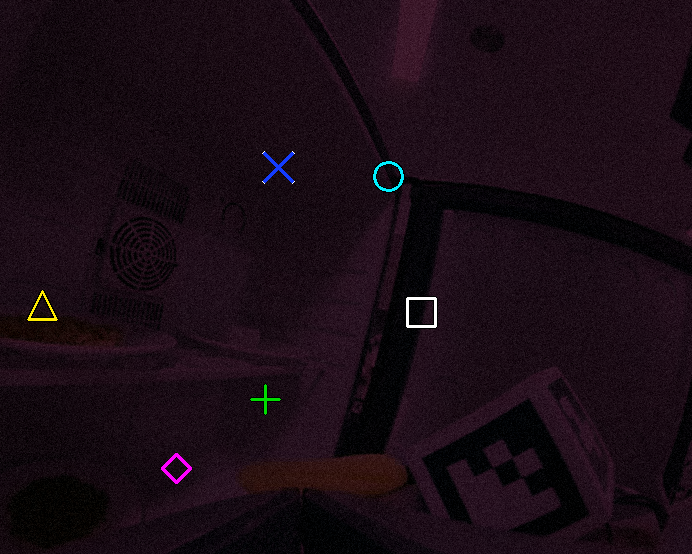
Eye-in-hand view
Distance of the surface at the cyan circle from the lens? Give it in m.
0.335 m
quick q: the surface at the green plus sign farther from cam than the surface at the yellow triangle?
yes
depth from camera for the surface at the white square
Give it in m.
0.305 m
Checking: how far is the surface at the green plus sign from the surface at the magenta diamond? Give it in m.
0.152 m
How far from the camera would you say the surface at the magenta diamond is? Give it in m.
0.230 m
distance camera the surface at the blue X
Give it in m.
0.330 m
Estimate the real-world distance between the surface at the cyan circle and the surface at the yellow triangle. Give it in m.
0.386 m
